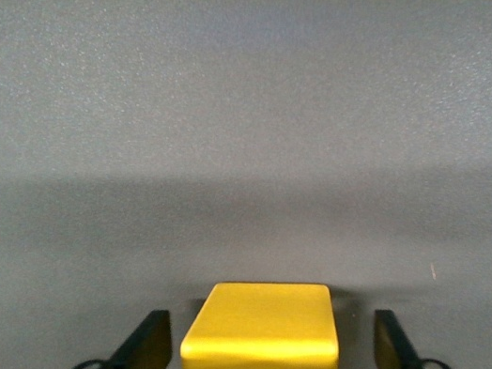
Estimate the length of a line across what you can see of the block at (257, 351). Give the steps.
Actual size ≈ 4.9 cm
Endpoints: (180, 351), (337, 351)
Size in the image = 337 - 180 = 157 px
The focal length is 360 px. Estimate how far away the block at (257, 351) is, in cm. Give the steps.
Distance from the camera = focal length · actual size / size in the image = 360 · 4.9 / 157 = 11.2 cm
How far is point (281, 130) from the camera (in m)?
0.146
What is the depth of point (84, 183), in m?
0.150
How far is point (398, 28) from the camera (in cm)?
14.0
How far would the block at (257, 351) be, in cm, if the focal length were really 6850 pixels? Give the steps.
Distance from the camera = focal length · actual size / size in the image = 6850 · 4.9 / 157 = 213.8 cm
